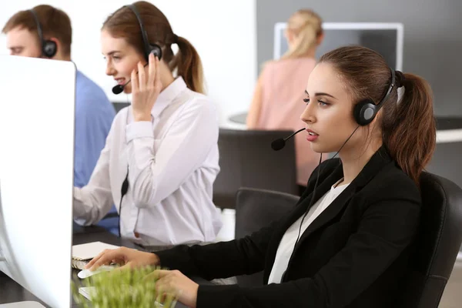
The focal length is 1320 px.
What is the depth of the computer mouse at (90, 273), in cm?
281.2
